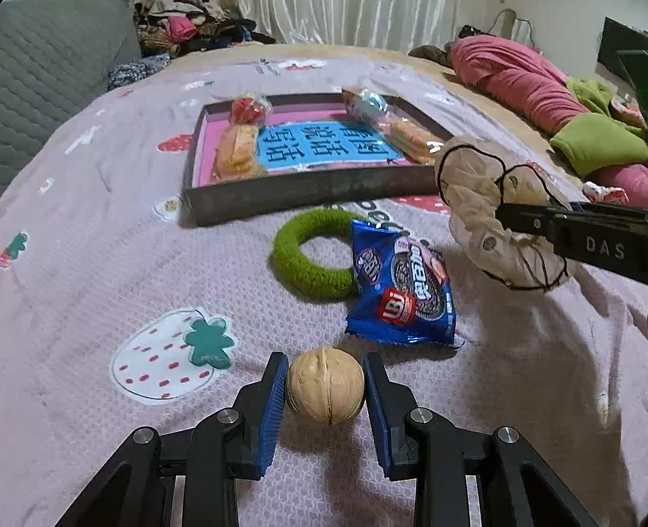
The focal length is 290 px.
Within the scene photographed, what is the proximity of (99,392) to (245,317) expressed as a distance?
103 millimetres

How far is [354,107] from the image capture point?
0.347 m

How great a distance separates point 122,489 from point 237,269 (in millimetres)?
155

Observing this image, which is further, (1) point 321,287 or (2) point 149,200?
(2) point 149,200

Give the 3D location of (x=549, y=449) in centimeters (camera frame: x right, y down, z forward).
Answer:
(12.8, 10.2, 9.9)

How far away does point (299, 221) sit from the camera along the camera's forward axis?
205 mm

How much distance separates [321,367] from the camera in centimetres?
10.1

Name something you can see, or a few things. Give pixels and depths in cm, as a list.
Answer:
- walnut [324, 388]: 9.6 cm

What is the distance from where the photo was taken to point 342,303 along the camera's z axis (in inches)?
6.77

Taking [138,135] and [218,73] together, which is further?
[218,73]

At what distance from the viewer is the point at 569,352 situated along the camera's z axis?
0.142m

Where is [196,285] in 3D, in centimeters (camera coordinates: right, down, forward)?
(-8.2, 1.3, 17.4)

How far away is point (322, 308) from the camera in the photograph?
0.554 ft

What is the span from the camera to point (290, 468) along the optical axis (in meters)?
0.104

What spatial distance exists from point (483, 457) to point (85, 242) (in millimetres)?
298

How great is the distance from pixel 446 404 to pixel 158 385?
0.496 feet

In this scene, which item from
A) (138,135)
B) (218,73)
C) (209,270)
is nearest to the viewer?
(209,270)

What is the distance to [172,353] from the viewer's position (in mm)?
138
